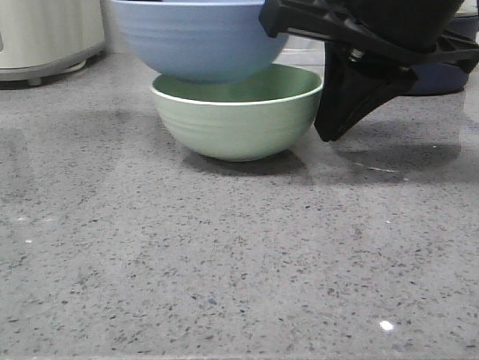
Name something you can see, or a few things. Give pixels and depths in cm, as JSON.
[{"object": "blue saucepan", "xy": [437, 77], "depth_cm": 48.8}]
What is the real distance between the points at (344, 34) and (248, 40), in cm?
7.1
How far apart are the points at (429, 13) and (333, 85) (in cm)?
8.3
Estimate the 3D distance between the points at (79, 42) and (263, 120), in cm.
43.0
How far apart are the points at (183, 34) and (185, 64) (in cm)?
2.1
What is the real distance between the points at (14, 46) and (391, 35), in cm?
44.5
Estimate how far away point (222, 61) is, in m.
0.282
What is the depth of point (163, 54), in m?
0.280
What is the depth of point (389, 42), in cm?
24.4
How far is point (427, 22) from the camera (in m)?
0.237
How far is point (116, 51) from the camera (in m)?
0.747
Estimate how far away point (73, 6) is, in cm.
57.4
